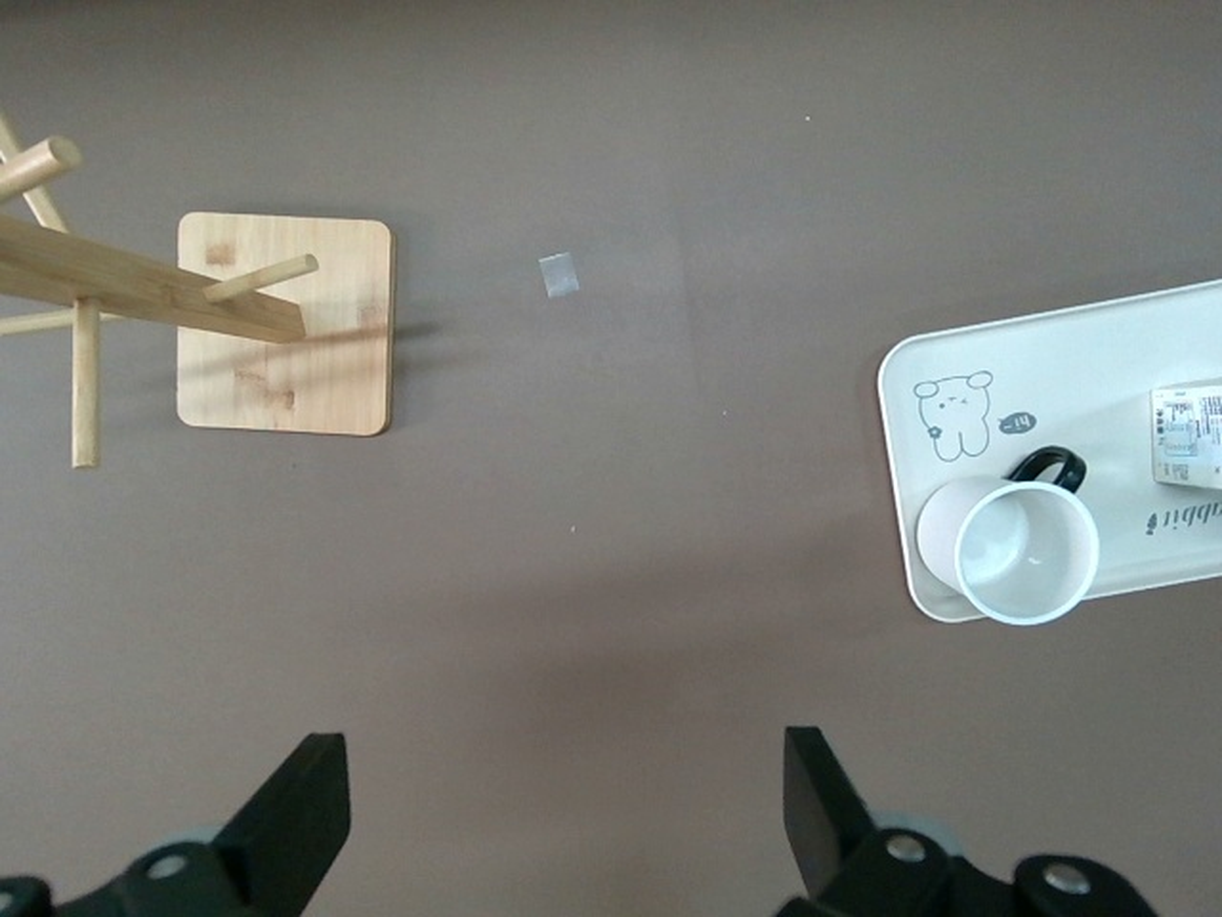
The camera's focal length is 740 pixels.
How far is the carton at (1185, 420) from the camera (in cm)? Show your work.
Physical size: about 7.3 cm
Endpoints: (1185, 384), (1185, 486)
Size in pixels = 486 - 384 = 102 px
Distance from the camera = focal length * physical size / size in pixels = 740 * 7.3 / 102 = 53.0 cm
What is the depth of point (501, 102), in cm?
54.7
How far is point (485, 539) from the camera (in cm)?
57.3
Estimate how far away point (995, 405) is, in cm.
56.0
